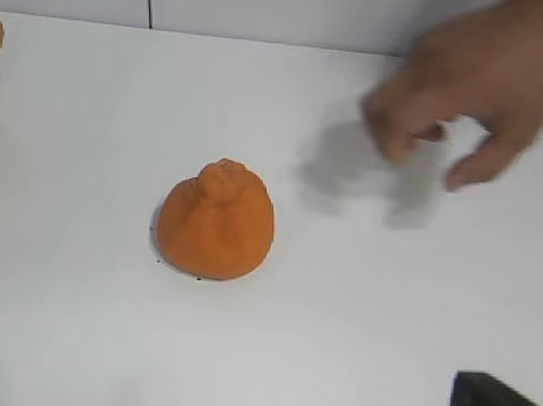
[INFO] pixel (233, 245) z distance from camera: 45 cm
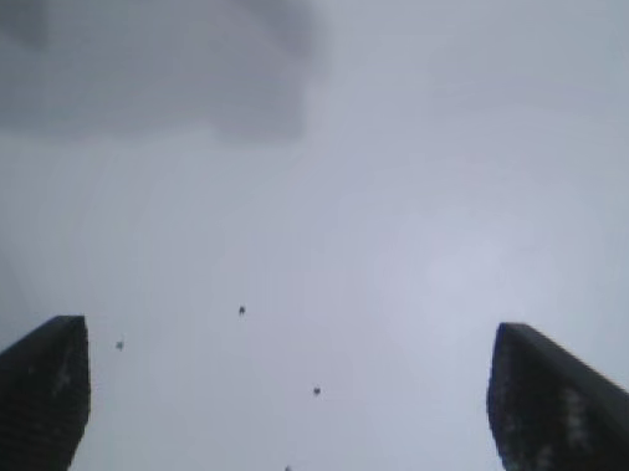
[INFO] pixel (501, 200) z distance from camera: 24 cm
